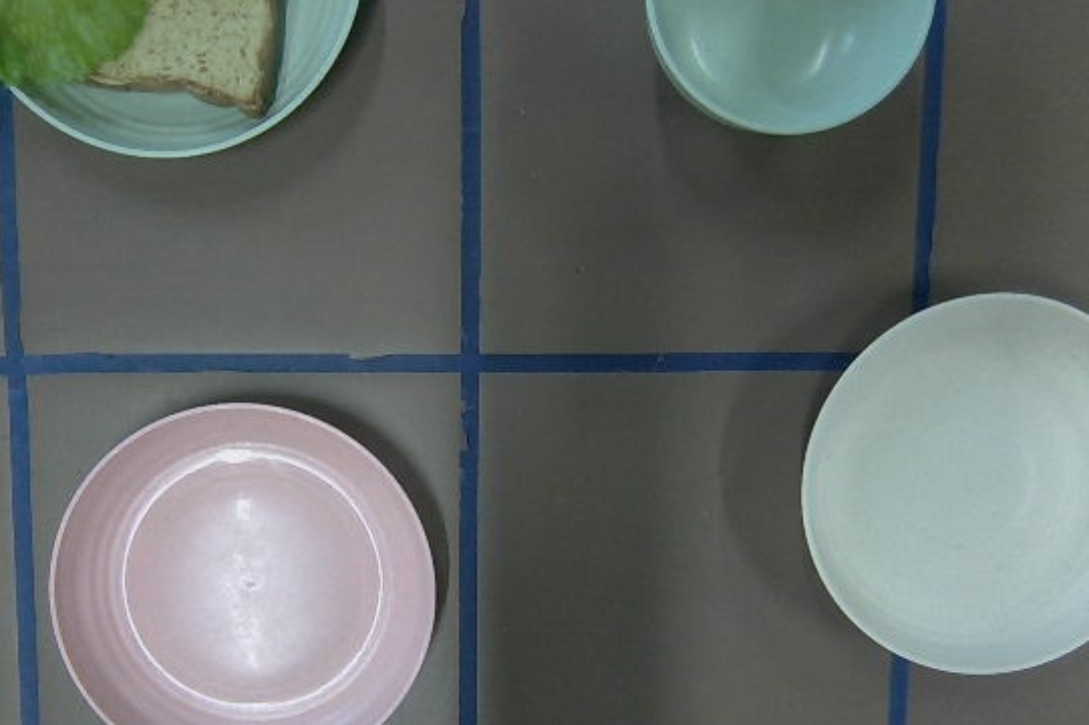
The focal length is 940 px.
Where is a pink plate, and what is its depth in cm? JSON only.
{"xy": [242, 587], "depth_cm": 52.1}
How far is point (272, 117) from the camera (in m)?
0.470
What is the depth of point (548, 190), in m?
0.495
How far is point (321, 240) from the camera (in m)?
0.497
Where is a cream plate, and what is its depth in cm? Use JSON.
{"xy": [959, 486], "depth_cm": 50.7}
